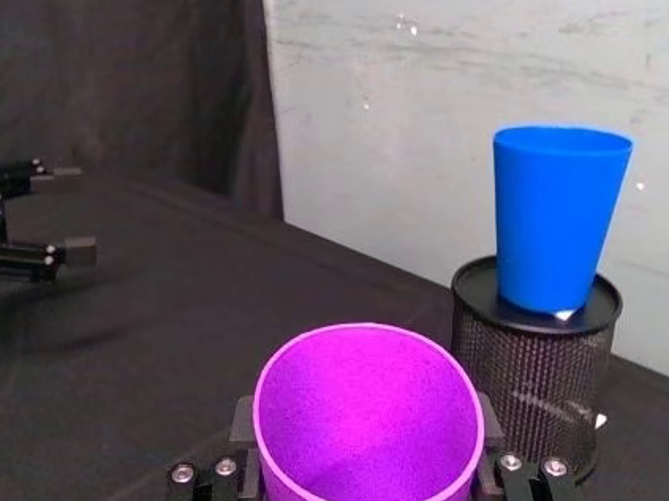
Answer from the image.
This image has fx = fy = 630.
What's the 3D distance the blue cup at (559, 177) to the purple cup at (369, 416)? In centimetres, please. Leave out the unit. 15.6
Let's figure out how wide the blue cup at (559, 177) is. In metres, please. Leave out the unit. 0.050
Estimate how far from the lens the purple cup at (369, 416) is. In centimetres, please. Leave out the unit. 16.9
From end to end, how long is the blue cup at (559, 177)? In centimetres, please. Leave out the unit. 9.4
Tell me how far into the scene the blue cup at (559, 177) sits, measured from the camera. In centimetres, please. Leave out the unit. 27.3
